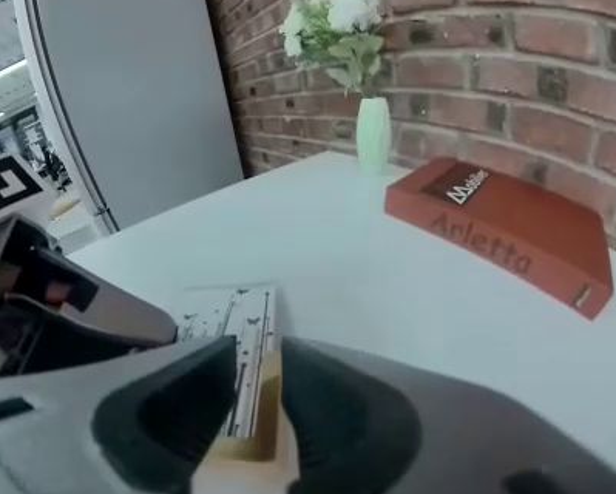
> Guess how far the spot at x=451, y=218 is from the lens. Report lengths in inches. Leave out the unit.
8.9
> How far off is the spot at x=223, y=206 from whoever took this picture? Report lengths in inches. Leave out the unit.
13.7
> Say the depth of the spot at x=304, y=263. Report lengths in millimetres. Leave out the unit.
238
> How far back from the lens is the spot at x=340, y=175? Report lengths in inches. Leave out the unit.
15.8
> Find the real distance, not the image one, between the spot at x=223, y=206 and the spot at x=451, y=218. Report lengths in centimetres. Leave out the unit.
30.8
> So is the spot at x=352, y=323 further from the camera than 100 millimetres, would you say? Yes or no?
Yes
